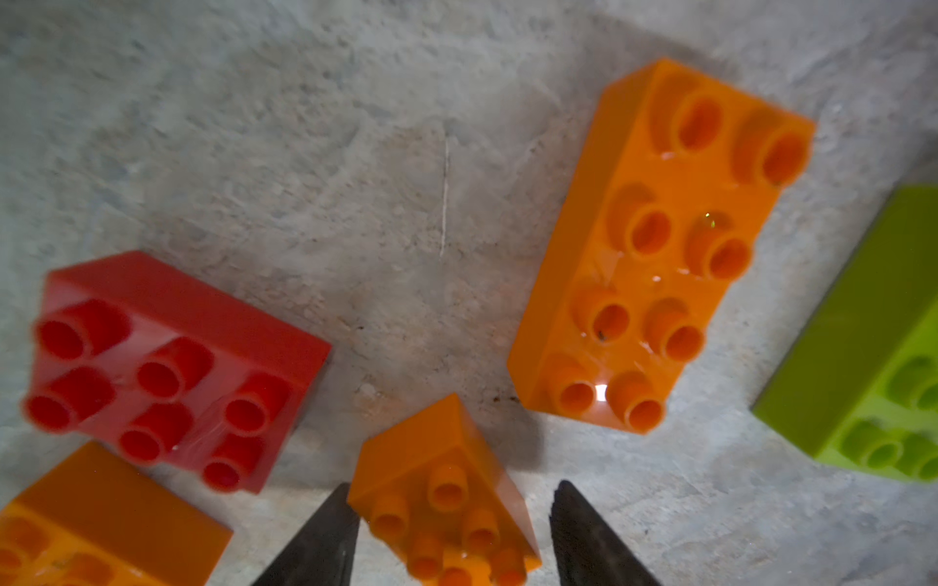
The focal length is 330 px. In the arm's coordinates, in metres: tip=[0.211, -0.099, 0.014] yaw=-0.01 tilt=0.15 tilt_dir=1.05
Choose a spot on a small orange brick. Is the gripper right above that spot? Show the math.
Small orange brick: at (436, 446)
Going straight down, the gripper lands at: (456, 492)
Gap right in the picture ~ -0.005 m
Gap up in the picture ~ 0.026 m
Picture right, in the arm's axes = (cos(yaw), sin(yaw)) = (cos(-0.01), sin(-0.01)) = (1.000, -0.010)
Picture up, in the arm's axes = (-sin(yaw), cos(yaw)) = (0.010, 1.000)
Move = gap right * picture right + gap up * picture up = -0.005 * (1.000, -0.010) + 0.026 * (0.010, 1.000) = (-0.005, 0.026) m
Target = tip + move = (0.211, -0.099) + (-0.005, 0.026) = (0.206, -0.073) m
Distance to move = sqrt((-0.005)**2 + 0.026**2) = 0.026 m
Lined up (within 0.02 m)? 0.026 >= 0.02, so no
